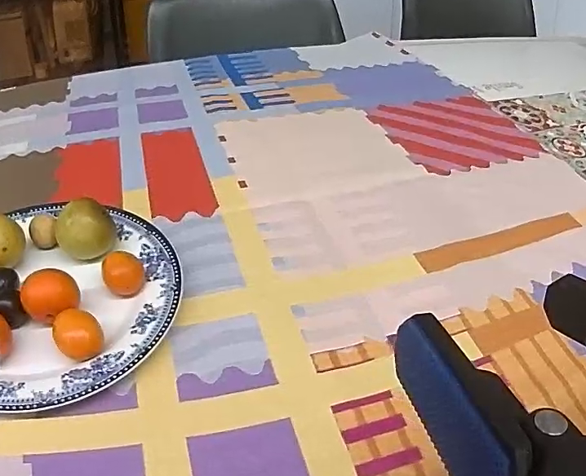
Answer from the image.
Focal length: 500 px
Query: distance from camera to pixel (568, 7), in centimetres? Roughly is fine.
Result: 159 centimetres
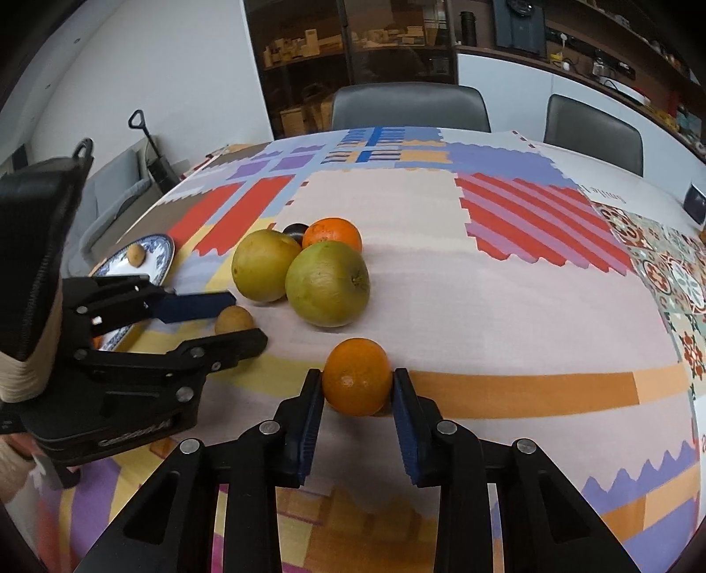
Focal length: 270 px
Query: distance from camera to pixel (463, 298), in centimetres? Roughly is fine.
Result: 17 centimetres
